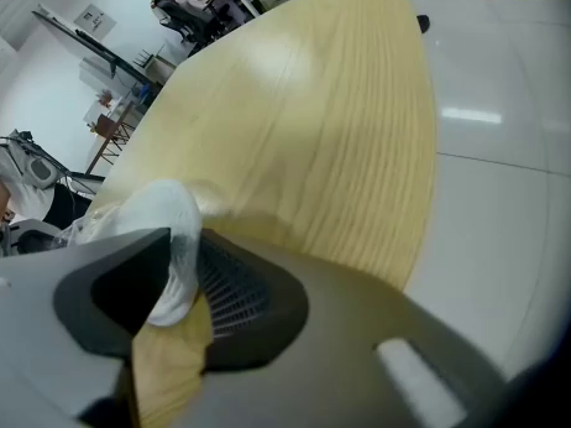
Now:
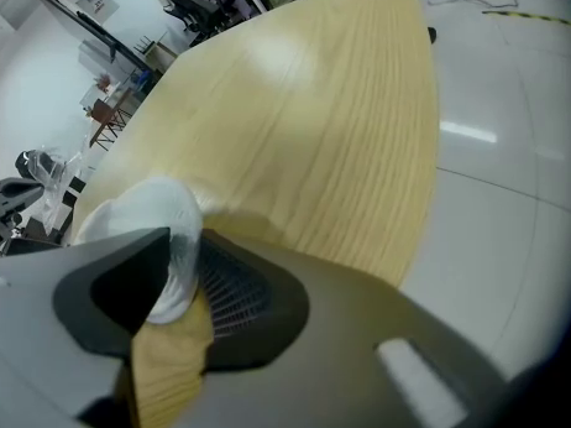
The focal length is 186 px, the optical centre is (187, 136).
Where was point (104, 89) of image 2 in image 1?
[106, 104]
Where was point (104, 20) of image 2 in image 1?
[102, 37]
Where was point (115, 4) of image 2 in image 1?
[112, 20]
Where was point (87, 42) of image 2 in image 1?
[87, 59]
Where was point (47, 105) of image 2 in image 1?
[51, 123]
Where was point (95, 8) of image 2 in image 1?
[93, 25]
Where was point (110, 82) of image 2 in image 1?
[112, 97]
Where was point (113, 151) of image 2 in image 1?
[118, 162]
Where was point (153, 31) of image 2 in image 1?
[151, 44]
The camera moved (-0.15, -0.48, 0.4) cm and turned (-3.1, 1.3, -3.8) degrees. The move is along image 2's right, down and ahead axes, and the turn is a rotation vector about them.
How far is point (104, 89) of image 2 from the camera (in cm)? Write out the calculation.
In image 1: (106, 104)
Lens distortion: small
Without the rotation = (106, 104) rotated by (3.1, -1.3, 3.8) degrees = (103, 88)
Disparity in x = 103 − 104 = -1 px, too small to triangulate
Depth by eye ≈ 223.0 cm
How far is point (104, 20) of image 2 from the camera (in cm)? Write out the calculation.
In image 1: (102, 37)
Lens distortion: too large to triangulate
Depth by eye ≈ 270.0 cm
